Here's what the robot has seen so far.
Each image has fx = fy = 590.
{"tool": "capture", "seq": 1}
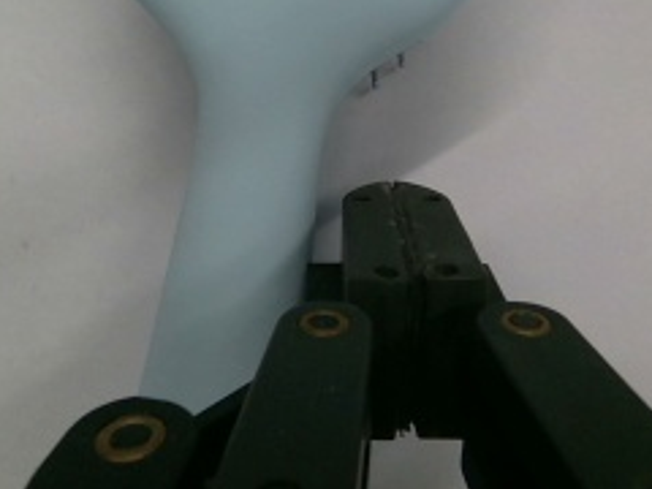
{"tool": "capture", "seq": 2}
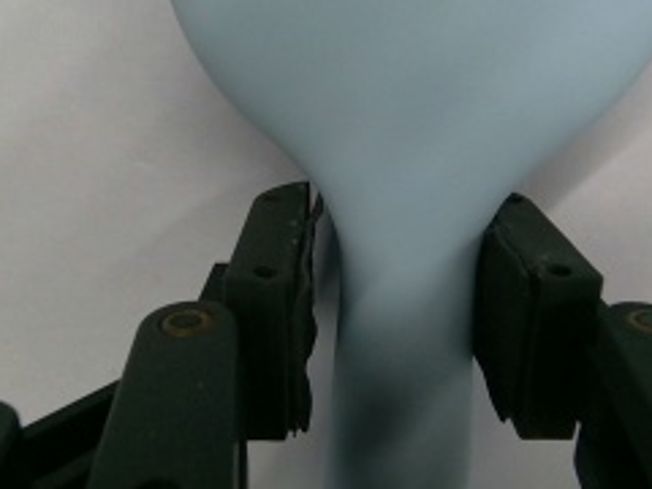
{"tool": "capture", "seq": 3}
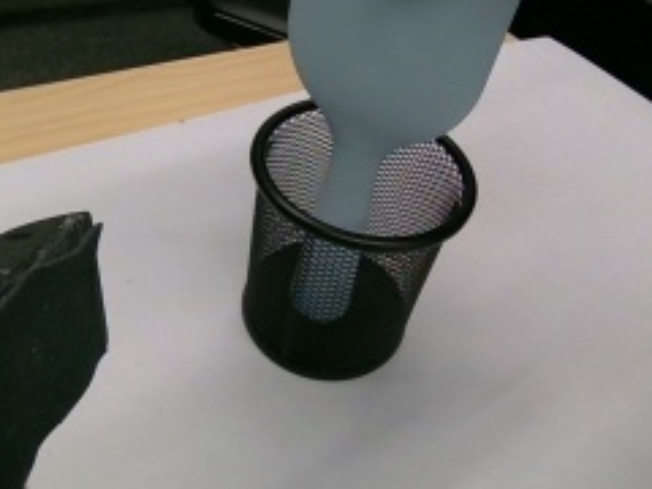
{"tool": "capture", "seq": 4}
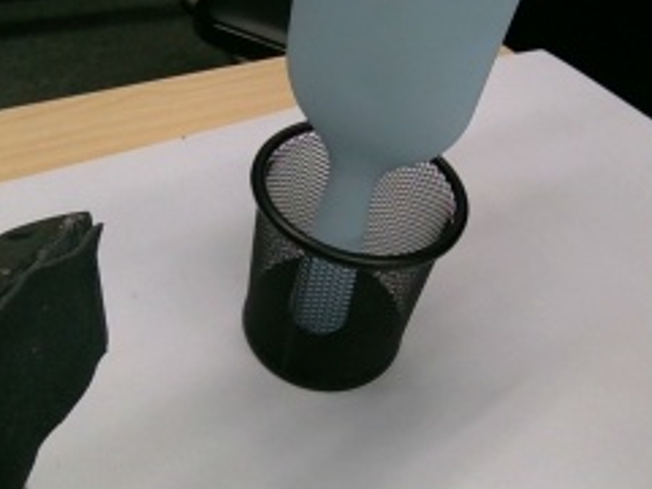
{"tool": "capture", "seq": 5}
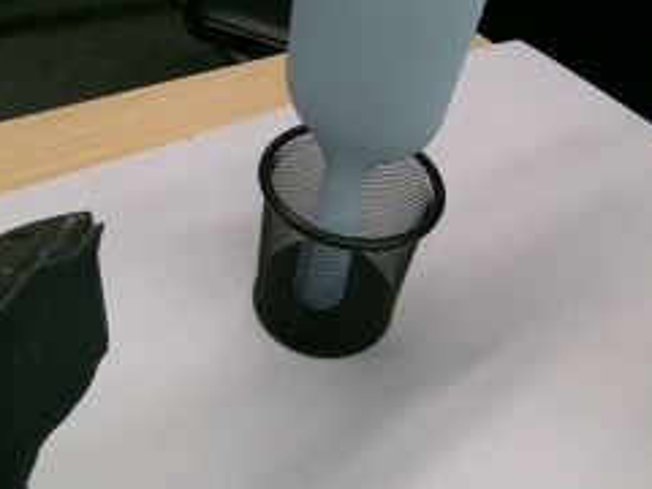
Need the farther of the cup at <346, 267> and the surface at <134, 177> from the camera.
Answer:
the surface at <134, 177>
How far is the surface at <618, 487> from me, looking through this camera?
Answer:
30.1 cm
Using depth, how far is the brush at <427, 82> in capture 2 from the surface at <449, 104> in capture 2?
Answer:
0.4 cm
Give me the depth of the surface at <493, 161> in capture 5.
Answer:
47.3 cm
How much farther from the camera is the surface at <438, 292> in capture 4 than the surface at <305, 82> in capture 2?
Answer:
27.2 cm
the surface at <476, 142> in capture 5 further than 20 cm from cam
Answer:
yes
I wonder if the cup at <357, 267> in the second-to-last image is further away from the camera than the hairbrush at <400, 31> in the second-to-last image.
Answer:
yes
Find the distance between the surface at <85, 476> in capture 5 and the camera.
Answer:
27.0 cm
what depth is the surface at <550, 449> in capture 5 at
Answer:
31.0 cm
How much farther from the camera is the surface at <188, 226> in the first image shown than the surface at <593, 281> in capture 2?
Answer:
3.0 cm
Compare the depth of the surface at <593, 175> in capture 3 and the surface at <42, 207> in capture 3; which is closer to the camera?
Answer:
the surface at <42, 207> in capture 3
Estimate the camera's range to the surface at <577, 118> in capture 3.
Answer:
48.0 cm
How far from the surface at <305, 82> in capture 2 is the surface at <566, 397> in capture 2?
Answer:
5.1 cm
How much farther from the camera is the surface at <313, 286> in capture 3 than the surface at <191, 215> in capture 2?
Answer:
11.6 cm
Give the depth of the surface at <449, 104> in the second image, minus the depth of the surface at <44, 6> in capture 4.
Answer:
-164.5 cm
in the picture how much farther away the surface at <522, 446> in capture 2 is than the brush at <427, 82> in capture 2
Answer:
5.1 cm
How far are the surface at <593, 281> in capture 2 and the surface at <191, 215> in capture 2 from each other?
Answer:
7.6 cm
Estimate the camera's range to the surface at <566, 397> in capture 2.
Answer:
7.4 cm
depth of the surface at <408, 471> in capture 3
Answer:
25.4 cm
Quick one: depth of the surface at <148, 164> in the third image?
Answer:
35.6 cm
